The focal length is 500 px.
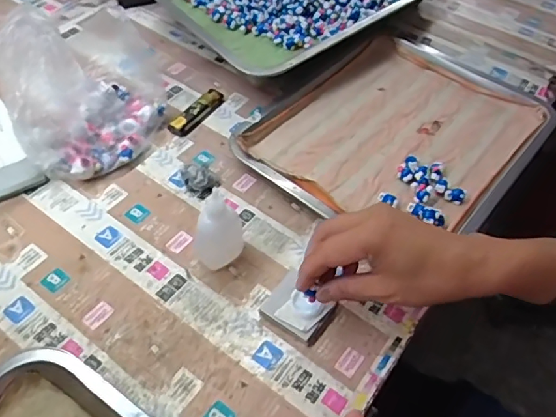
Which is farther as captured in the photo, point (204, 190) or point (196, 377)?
point (204, 190)

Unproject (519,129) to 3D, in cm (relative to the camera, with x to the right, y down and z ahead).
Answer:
(26.9, -8.8, 55.0)

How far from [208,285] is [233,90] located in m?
0.27

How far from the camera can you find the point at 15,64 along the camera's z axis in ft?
1.62

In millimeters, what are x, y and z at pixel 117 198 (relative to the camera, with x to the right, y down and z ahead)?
(-160, -10, 501)

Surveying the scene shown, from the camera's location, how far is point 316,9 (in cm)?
63.8

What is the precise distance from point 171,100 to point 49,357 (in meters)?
0.33

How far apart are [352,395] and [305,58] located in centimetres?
36.0

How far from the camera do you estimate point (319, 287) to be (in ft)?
1.28

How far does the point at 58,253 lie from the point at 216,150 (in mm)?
190

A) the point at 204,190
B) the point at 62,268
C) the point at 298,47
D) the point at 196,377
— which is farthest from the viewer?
the point at 298,47

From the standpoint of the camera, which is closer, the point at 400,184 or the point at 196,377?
the point at 196,377

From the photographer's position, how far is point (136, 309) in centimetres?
42.5

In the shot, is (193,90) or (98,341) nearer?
(98,341)

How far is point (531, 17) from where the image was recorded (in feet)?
2.12

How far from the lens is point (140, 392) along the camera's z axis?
1.246ft

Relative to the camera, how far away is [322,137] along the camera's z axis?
559 mm

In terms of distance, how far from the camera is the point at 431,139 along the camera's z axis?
0.56m

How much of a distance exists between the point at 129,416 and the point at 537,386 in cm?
98.4

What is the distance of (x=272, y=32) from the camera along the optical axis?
63.0 cm

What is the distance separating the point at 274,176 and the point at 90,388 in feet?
0.81

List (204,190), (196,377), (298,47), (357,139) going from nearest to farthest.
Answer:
(196,377) < (204,190) < (357,139) < (298,47)

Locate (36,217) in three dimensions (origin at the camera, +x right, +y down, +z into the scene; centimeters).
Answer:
(-23.0, 0.8, 48.2)
